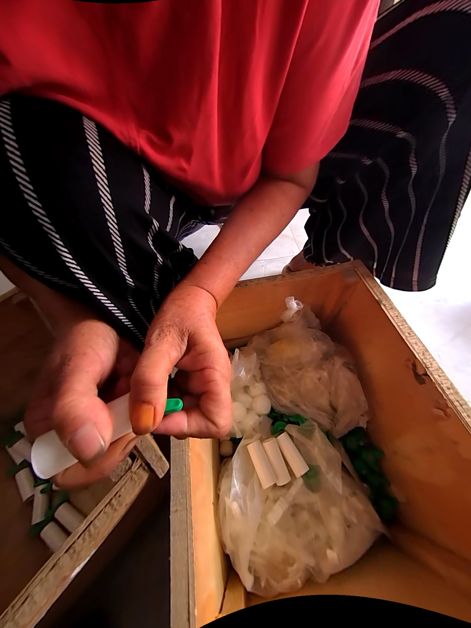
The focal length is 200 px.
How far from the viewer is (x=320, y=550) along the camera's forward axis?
27.2cm

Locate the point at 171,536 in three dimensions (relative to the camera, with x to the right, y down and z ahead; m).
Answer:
(-0.054, 0.189, 0.173)

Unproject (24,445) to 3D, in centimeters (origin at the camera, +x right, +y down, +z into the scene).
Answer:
(-44.3, 27.7, 42.8)

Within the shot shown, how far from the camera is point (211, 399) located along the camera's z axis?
0.131 m

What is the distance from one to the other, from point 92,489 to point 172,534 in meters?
0.367

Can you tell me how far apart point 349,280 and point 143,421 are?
0.324 metres

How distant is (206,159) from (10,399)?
62.7cm

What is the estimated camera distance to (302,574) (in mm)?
257

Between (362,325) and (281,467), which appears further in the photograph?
(362,325)

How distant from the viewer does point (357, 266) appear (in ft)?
1.060

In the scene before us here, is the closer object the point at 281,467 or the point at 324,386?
the point at 281,467

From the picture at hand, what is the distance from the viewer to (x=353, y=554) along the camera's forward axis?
271 mm

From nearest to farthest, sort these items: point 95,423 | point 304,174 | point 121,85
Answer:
point 95,423, point 121,85, point 304,174

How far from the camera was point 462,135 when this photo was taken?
216mm

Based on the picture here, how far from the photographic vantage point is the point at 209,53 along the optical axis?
0.119 meters

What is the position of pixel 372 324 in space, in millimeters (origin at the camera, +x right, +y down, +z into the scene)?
(209, 16, 312)

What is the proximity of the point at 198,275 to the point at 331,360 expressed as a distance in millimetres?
283

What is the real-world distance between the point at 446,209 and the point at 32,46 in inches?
15.48

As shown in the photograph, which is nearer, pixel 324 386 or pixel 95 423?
pixel 95 423

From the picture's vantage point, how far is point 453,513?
0.230m

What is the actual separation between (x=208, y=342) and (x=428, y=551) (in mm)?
407

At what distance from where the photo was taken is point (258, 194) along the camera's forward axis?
225 mm

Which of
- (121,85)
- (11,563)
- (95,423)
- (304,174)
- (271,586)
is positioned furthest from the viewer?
(11,563)
